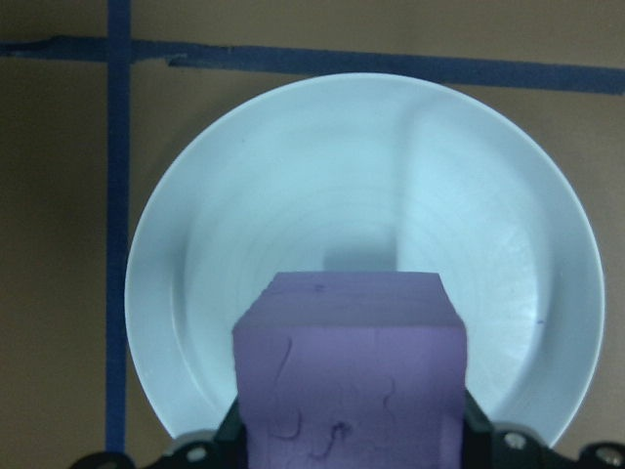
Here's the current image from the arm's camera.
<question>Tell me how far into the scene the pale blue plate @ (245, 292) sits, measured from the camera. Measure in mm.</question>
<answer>199 mm</answer>
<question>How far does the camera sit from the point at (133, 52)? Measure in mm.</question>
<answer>191 mm</answer>
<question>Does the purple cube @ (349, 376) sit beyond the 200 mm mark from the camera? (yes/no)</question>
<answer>No</answer>
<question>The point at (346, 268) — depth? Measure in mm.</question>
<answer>195 mm</answer>
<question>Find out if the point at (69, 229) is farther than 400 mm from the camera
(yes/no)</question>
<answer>No</answer>
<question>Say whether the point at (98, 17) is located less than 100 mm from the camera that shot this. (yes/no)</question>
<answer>No</answer>
